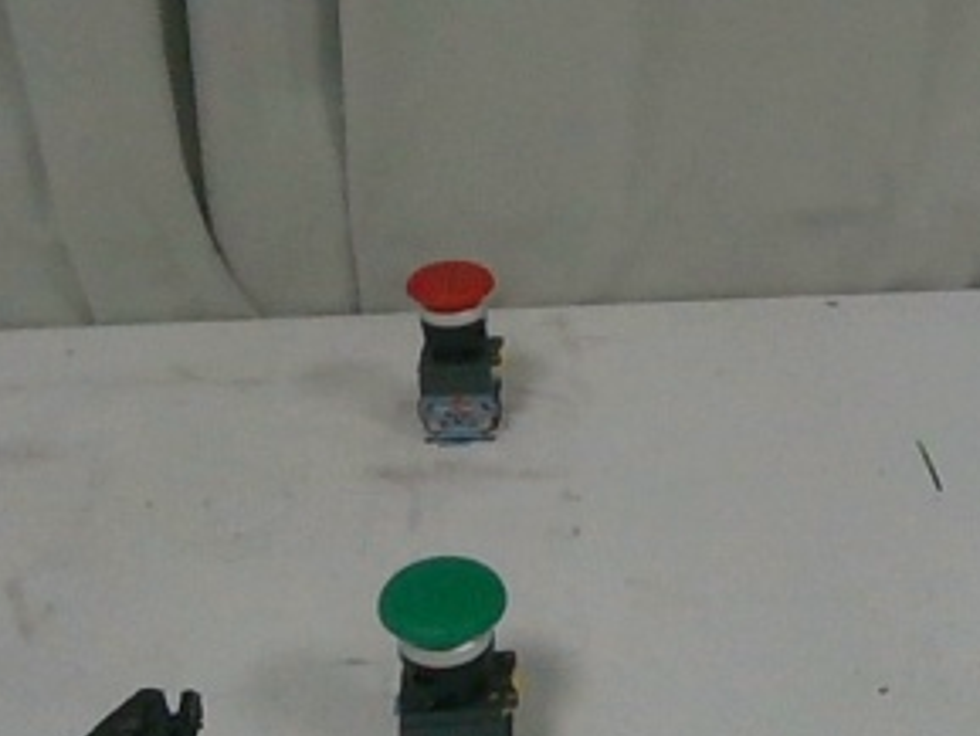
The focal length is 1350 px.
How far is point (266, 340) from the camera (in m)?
0.698
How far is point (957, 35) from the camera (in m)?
0.629
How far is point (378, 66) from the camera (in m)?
0.625
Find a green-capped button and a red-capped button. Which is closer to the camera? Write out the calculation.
Green-capped button: at (445, 605), depth ≈ 40.1 cm
Red-capped button: at (445, 289), depth ≈ 58.3 cm
Comparison: 40.1 < 58.3
Closer to the camera: green-capped button
